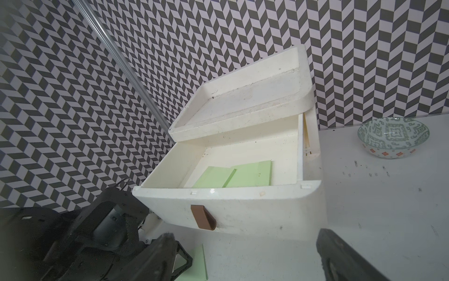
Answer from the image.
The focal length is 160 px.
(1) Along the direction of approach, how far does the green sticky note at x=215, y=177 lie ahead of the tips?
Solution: 17.1 centimeters
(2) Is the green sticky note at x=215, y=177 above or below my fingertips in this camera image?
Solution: above
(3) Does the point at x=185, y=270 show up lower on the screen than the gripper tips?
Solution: yes
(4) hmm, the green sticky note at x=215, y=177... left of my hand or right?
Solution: left
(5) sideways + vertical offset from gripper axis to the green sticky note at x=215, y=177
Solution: 3.7 centimeters to the left; 8.9 centimeters down
